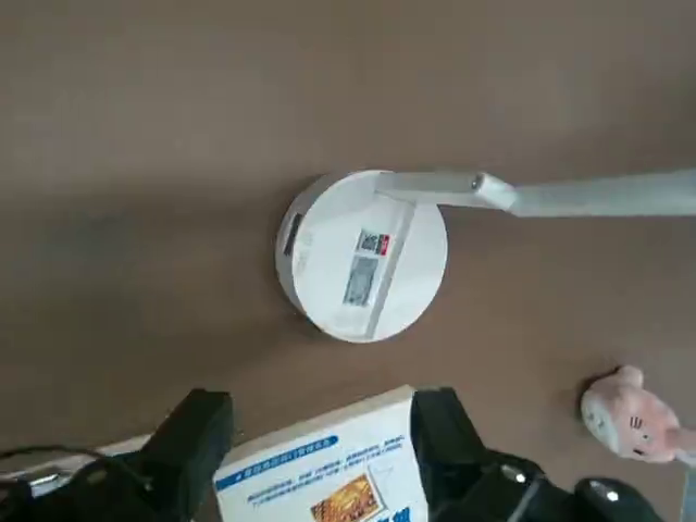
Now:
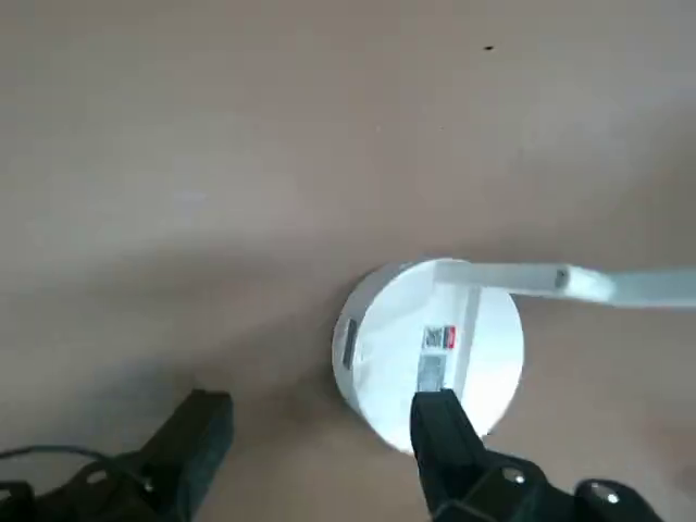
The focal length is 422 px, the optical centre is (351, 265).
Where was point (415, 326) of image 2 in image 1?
[353, 228]
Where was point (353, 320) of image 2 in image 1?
[299, 214]
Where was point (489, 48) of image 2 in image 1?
out of view
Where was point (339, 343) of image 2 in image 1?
[284, 233]
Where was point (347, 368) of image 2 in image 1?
[288, 255]
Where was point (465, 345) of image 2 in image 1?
[396, 250]
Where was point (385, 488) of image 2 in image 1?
[311, 372]
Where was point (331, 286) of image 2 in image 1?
[281, 184]
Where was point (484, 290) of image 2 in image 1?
[418, 206]
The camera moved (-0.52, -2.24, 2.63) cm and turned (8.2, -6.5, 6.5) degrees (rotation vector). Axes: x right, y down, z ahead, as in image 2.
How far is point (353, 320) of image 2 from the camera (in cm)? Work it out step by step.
In image 1: (299, 214)
Lens distortion: small
Corrected for the turn = (299, 214) rotated by (-8.2, 6.5, -6.5) degrees = (345, 278)
Disparity in y = 278 − 320 = -42 px
Pixels from centre = 278 − 265 = 13 px
Depth = (focal length × move down − pixels from centre × move ahead) / disparity = (422 × (-2.24) − 13 × 2.63) / (-42) = (-945.28 − 34.19) / (-42) = -979.47 / (-42) = 23.3 cm
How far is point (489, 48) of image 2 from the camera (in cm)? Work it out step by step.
In image 1: out of view, so can't triangulate
Depth by eye ≈ 29.4 cm
